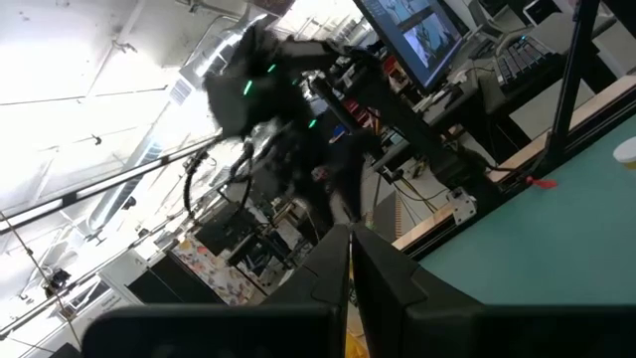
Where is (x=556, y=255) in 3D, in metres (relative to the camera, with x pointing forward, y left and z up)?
(0.451, -0.335, -0.103)

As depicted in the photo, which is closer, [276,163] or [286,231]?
[276,163]

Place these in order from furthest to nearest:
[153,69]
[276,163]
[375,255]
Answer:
[153,69] > [276,163] > [375,255]

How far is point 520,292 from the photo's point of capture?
17.71 inches

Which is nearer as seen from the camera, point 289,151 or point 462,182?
point 289,151

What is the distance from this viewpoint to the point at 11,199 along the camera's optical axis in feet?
9.633

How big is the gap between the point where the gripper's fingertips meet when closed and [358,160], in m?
0.258

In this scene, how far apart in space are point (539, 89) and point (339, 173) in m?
0.834

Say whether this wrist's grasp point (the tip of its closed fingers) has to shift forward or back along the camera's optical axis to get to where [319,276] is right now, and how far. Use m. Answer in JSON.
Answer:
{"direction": "back", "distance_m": 0.043}

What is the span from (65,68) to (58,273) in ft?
9.165

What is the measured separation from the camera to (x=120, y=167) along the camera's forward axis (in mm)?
3871

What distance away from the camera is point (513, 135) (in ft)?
3.334

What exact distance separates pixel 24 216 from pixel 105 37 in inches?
63.31

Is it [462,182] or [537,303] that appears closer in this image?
[537,303]

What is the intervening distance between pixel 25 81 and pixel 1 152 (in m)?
0.684

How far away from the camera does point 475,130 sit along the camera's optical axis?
3.407ft

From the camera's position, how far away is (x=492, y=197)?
2.141 ft

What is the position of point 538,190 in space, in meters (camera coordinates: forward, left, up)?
(0.593, -0.404, -0.016)

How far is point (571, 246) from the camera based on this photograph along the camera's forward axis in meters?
0.442

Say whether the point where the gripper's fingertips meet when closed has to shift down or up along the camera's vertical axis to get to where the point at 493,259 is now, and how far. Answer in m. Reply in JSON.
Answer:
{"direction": "down", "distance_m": 0.112}

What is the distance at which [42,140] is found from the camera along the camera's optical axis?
277.5 centimetres

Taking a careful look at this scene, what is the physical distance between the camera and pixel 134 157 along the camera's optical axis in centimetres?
391.6

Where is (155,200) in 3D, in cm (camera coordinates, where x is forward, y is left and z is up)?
(442.5, 228.5, -25.4)

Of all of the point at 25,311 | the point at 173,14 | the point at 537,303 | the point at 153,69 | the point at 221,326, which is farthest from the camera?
the point at 25,311

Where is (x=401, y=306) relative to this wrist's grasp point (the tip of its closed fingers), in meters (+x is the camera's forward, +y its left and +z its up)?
(-0.051, -0.005, -0.004)

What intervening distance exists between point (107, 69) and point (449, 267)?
330.0cm

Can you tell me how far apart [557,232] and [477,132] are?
62.4 centimetres
